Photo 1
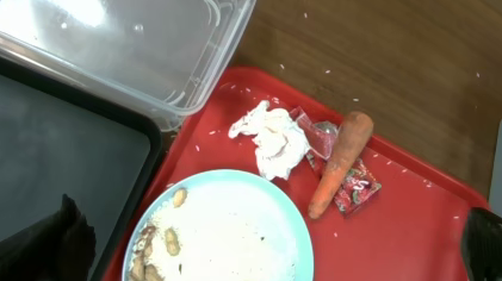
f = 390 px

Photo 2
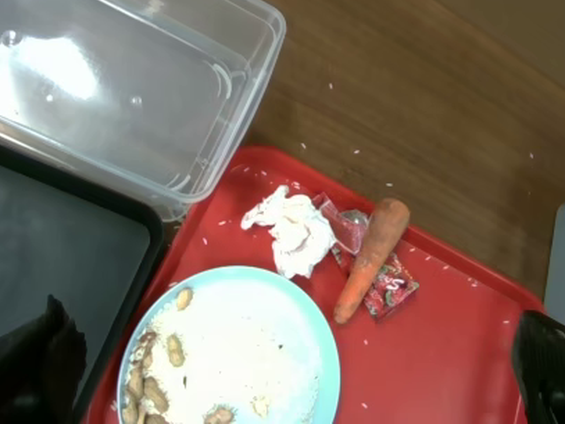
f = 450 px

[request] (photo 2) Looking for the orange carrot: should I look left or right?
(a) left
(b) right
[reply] (b) right
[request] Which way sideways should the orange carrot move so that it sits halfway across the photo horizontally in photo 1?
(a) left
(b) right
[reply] (a) left
